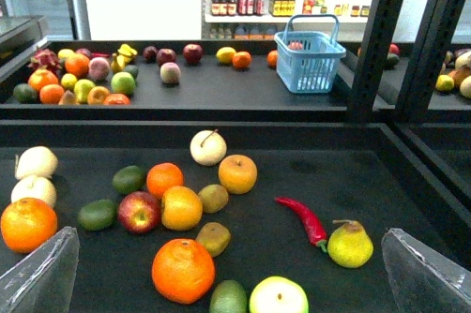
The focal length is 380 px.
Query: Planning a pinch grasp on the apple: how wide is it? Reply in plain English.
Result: To fit around the apple, the fingers should spread 8.0 cm.
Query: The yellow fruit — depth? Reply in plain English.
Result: The estimated depth of the yellow fruit from the camera is 71.6 cm.
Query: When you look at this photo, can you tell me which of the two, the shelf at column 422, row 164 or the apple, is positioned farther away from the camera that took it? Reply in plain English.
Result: Of the pair the shelf and the apple, the one farther out is the shelf.
